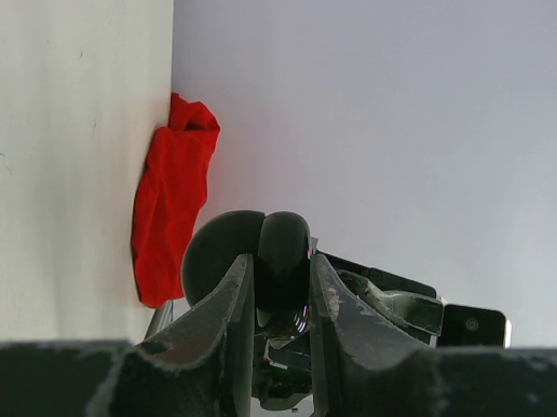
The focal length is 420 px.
The range from the camera to point [465, 47] is 74 cm.
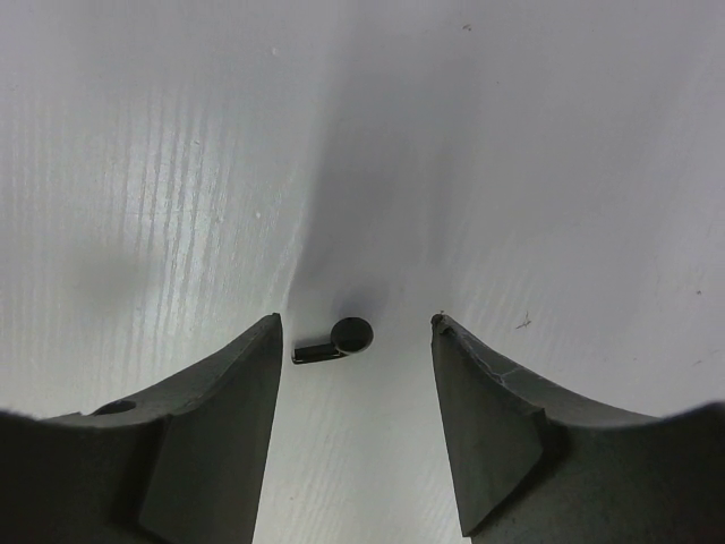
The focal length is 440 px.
The range from the camera to point [138, 83] is 14 cm.
